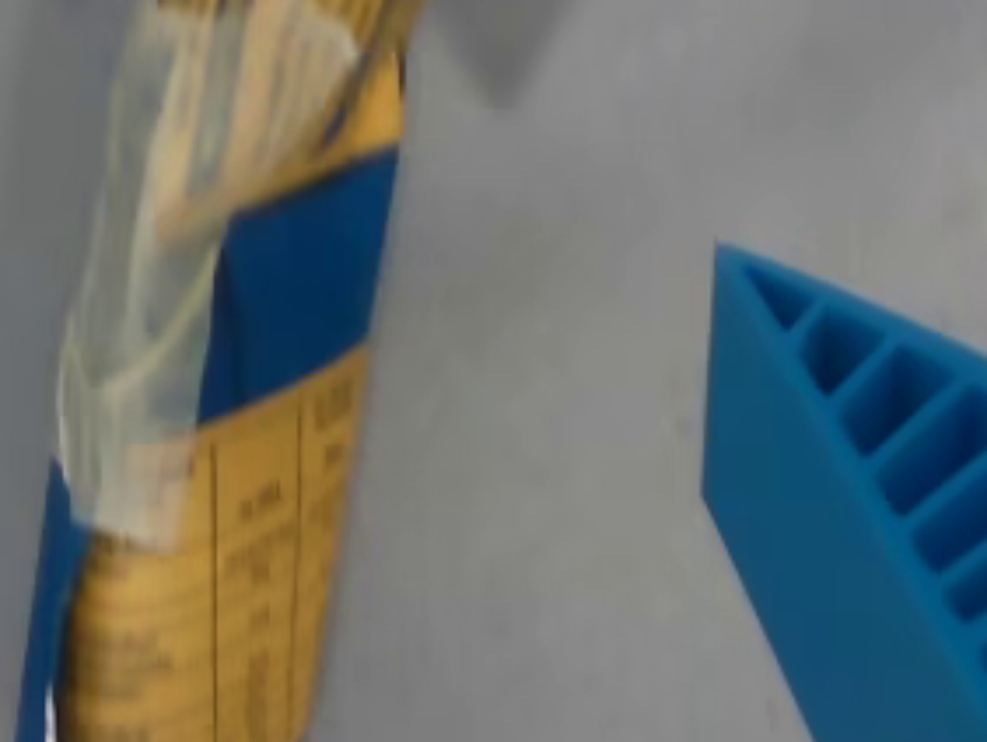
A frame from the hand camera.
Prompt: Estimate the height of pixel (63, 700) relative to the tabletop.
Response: 3.3 cm

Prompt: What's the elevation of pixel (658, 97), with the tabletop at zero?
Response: 0.0 cm

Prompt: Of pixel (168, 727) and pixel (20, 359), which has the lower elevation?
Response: pixel (20, 359)

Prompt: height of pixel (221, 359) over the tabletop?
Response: 3.2 cm

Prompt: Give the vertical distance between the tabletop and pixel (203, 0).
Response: 3.5 cm

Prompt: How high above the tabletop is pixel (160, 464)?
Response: 3.5 cm

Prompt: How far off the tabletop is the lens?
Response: 23.1 cm

